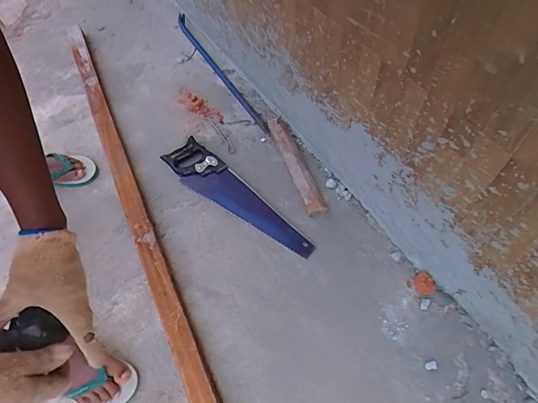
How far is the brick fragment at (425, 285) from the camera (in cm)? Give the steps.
Edge pixels: (416, 273), (430, 294)
True size: about 5.8 cm
Size in the image = sqrt((430 - 416)^2 + (294 - 273)^2) = 25 px
Focal length: about 360 px
Distance from the camera = focal length * true size / size in the image = 360 * 5.8 / 25 = 83.5 cm
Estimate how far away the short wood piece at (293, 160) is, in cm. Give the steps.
Edge pixels: (274, 118), (319, 213)
True size: about 30.6 cm
Size in the image = sqrt((319 - 274)^2 + (213 - 118)^2) = 105 px
Distance from the camera = focal length * true size / size in the image = 360 * 30.6 / 105 = 104.9 cm
